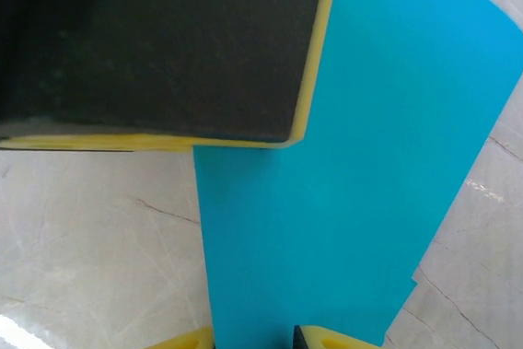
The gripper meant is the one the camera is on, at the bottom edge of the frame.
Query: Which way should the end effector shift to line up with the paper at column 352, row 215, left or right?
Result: Right
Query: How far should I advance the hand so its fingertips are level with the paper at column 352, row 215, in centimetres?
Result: 3.2 cm
